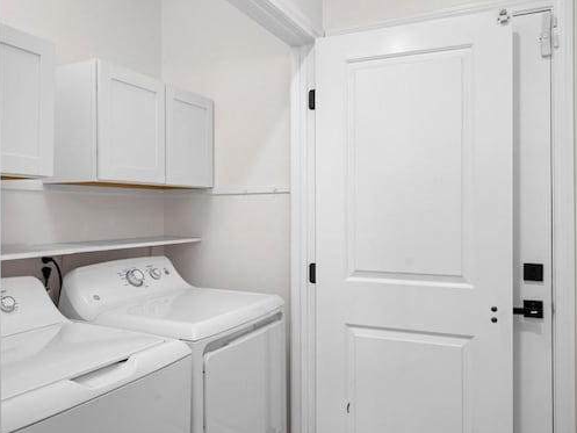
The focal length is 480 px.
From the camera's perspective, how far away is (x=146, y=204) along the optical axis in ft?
8.42

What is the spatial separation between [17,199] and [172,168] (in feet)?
2.17

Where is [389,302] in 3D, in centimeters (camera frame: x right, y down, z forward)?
(42, 35, 200)

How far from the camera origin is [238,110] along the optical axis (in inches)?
97.0

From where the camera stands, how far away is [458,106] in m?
1.88

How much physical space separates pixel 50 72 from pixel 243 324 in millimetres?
1110

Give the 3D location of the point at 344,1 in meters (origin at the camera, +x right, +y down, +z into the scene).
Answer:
(0.25, -0.98, 2.17)

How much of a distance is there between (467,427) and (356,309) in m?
0.60

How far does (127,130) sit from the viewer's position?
1955mm

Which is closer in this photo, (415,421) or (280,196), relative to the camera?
(415,421)

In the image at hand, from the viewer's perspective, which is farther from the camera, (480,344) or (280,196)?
(280,196)

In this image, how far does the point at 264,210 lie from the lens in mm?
2401

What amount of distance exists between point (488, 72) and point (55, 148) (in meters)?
1.73

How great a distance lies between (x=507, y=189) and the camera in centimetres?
182

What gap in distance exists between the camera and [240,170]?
246cm

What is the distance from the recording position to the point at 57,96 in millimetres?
1886

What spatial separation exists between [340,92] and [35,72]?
118 centimetres

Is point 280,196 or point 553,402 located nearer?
point 553,402

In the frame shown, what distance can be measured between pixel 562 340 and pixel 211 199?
5.54 ft

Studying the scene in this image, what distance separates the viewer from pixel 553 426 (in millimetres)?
1873

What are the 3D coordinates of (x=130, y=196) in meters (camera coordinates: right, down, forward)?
(-0.83, -0.10, 2.47)
